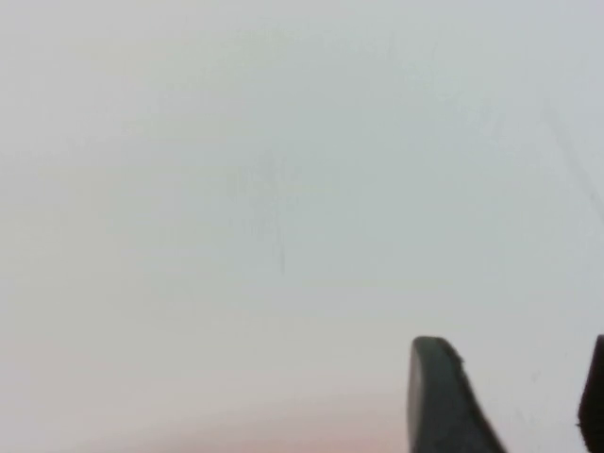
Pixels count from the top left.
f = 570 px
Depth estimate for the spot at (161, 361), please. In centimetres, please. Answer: 20.2
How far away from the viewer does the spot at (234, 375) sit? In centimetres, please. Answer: 20.5
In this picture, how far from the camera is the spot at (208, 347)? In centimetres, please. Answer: 20.4
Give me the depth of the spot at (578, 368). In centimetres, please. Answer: 22.1
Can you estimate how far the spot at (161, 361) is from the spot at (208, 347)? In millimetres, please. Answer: 17
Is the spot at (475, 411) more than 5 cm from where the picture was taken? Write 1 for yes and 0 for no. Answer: 1
